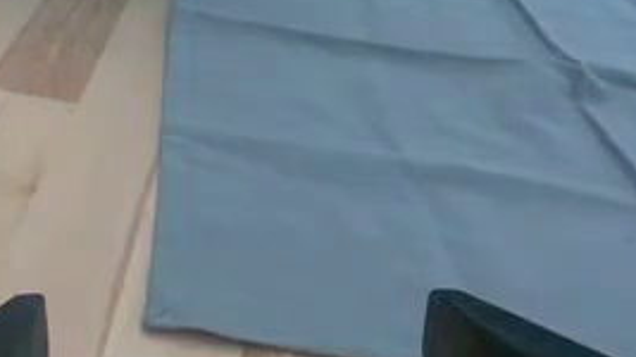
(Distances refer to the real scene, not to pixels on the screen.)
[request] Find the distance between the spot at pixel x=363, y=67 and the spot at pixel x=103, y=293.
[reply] 23.1 cm
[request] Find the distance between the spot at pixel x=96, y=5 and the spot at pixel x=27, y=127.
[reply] 13.1 cm
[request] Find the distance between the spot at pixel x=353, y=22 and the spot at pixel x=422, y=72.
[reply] 6.1 cm
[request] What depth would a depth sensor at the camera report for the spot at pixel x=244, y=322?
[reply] 26.4 cm
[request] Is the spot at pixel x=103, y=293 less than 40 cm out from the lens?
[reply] Yes
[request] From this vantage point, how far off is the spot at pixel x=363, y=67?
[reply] 44.1 cm
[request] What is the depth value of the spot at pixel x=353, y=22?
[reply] 48.6 cm
